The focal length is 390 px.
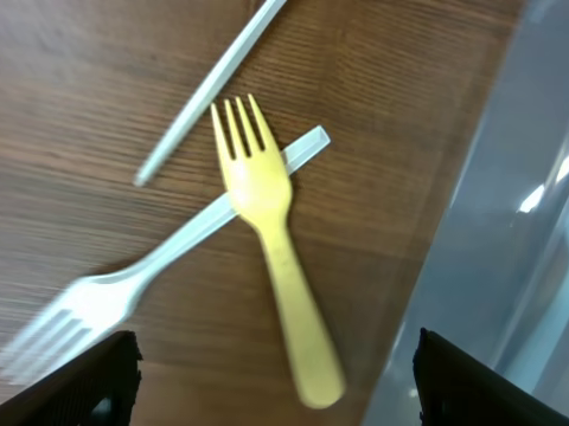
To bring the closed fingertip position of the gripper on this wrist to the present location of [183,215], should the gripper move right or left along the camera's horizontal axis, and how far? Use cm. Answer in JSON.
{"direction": "left", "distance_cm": 4.3}

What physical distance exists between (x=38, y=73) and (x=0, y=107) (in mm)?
21

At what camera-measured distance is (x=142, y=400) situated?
0.194 meters

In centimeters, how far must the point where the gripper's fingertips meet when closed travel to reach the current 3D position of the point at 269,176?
8.3

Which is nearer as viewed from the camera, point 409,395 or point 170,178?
point 170,178

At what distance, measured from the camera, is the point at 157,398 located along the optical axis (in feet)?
0.640

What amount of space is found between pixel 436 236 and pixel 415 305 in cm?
3.8

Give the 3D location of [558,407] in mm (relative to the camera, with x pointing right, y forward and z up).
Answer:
(162, 226, -115)

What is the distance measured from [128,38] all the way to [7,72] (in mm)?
49

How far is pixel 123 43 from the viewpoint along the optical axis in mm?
149

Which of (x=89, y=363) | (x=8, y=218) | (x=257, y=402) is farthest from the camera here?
(x=257, y=402)

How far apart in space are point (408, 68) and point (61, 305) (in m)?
0.188

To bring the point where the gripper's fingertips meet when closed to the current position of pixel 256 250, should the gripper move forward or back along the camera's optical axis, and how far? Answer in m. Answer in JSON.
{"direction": "forward", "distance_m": 0.084}

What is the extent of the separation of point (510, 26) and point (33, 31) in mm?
193

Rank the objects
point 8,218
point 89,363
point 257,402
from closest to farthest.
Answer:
point 89,363, point 8,218, point 257,402

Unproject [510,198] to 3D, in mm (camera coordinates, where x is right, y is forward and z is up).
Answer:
(109, 186, 7)

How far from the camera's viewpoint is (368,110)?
0.549ft

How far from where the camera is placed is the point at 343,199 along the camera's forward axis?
0.177 metres

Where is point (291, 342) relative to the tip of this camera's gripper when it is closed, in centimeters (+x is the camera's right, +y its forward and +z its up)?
(0.5, 9.8, -3.1)

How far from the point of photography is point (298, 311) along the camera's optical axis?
18.8 cm

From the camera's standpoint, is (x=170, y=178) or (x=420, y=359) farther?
(x=170, y=178)

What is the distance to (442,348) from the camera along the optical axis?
81 millimetres

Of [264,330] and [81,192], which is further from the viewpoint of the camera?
[264,330]

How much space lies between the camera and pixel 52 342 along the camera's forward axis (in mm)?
180

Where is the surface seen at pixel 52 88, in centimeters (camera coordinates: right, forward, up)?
(-9.2, 15.0, 5.0)

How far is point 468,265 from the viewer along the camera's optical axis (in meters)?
0.193

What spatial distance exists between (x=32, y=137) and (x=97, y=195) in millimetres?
34
